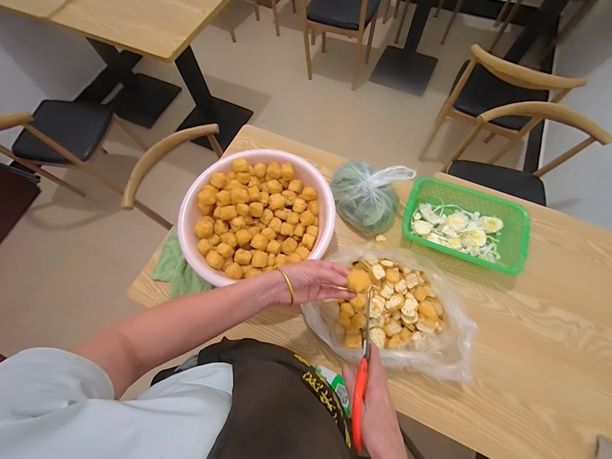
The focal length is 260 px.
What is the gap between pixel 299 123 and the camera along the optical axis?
5.742 ft

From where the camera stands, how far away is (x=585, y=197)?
101.1 cm

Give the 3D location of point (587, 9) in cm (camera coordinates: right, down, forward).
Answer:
(163.4, -127.9, 149.3)

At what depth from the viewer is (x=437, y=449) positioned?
3.639 feet

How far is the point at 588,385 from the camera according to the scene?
1.728ft

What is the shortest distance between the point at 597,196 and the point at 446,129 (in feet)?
2.329

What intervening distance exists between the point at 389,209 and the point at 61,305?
57.59 inches

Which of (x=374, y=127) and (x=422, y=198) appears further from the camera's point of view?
(x=374, y=127)

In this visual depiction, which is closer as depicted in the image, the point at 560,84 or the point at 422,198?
the point at 422,198

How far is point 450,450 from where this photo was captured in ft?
3.575

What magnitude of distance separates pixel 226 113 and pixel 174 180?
2.303 ft

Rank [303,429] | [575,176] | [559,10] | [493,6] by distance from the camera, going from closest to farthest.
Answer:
[303,429] → [575,176] → [559,10] → [493,6]

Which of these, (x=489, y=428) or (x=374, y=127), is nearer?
(x=489, y=428)

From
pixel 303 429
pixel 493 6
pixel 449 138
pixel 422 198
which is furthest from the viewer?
pixel 493 6

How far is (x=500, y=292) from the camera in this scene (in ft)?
1.966

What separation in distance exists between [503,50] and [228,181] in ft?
7.365

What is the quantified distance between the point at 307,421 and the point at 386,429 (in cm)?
11.6

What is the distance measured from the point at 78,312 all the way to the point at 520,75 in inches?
85.09

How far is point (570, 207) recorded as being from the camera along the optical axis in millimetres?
1054

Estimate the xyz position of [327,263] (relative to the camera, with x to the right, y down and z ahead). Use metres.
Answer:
(0.038, 0.059, 0.445)

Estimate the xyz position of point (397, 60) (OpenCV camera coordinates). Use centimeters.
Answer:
(63.2, -116.0, 176.6)

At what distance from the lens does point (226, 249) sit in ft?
1.882

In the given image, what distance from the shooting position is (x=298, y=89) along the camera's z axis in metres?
1.650
